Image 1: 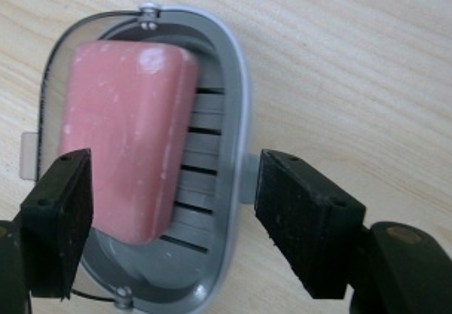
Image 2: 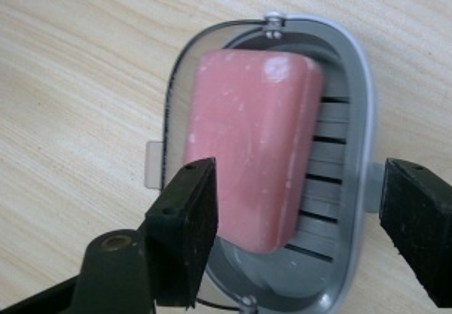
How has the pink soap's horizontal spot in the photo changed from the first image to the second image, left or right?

Right

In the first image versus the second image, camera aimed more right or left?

Right

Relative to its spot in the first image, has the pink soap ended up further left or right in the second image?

Right

